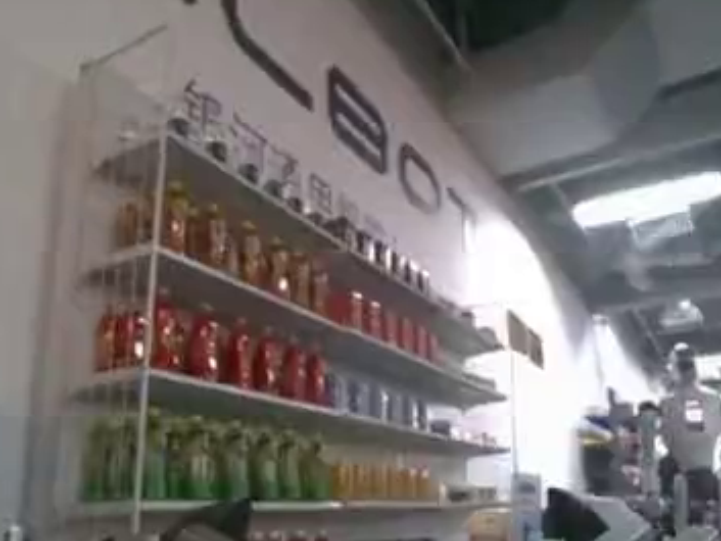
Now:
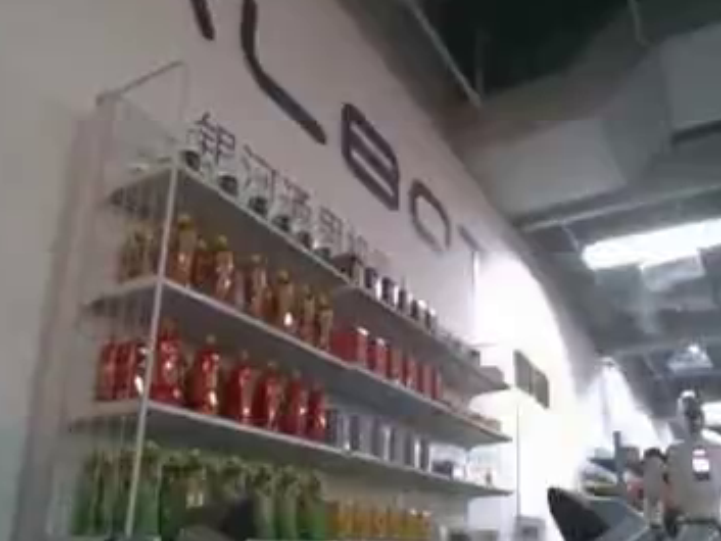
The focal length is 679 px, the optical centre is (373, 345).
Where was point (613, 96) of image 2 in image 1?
[600, 51]
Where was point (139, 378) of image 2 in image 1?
[139, 346]
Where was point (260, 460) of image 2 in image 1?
[260, 424]
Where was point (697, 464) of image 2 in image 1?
[690, 415]
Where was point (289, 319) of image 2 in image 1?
[283, 285]
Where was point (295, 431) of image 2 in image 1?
[294, 395]
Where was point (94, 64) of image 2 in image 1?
[75, 32]
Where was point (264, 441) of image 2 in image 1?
[264, 406]
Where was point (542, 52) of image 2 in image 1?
[527, 7]
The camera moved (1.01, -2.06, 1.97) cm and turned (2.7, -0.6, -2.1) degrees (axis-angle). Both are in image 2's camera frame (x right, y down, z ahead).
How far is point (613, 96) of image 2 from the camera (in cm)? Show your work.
Match in image 1: (600, 51)
Lens distortion: small
Without the rotation = (600, 51) rotated by (-2.7, 0.6, 2.1) degrees = (614, 96)
Shift in x = 614 - 613 = 1 px, too small to triangulate
Estimated depth ~ 420.3 cm
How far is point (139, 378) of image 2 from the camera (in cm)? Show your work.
Match in image 1: (139, 346)
Lens distortion: small
Without the rotation = (139, 346) rotated by (-2.7, 0.6, 2.1) degrees = (146, 370)
Shift in y = 370 - 378 = -8 px, too small to triangulate
Estimated depth ~ 170.8 cm
